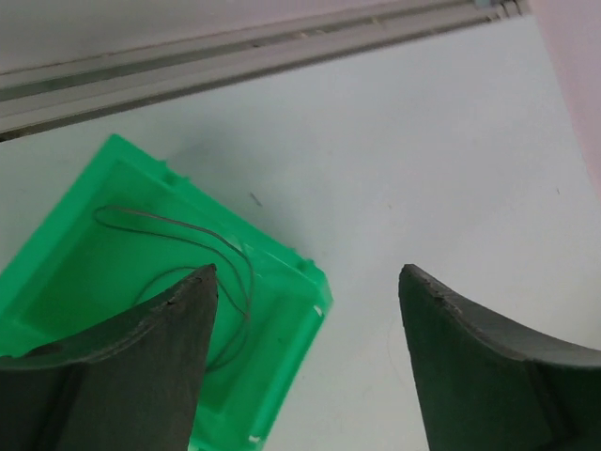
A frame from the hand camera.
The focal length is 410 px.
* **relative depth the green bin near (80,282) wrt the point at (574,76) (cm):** -26.3
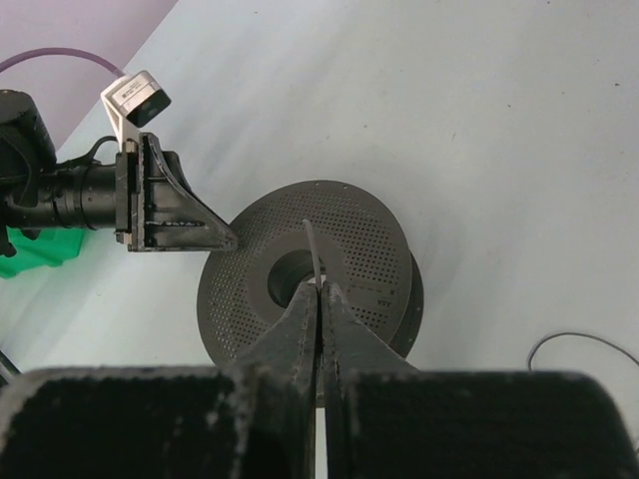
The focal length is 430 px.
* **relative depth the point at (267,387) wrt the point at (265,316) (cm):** -32.8
